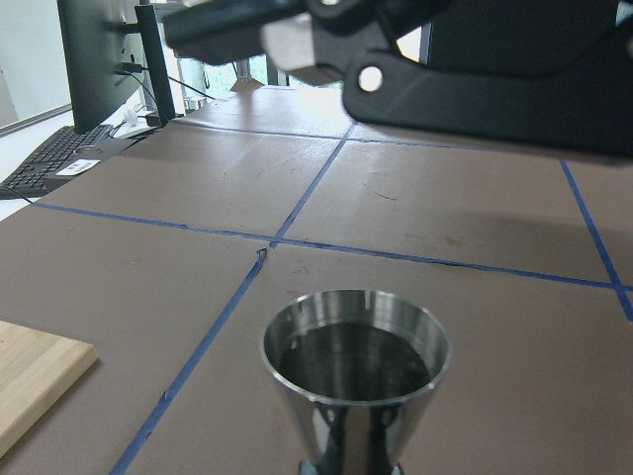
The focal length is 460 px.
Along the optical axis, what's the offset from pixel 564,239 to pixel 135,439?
-23.4 centimeters
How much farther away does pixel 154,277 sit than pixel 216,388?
14.0 centimeters
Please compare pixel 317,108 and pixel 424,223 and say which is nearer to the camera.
pixel 424,223
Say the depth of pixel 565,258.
54.7 centimeters
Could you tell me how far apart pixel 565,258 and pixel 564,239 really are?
4.7 centimeters
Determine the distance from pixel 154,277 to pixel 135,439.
21.7 centimeters
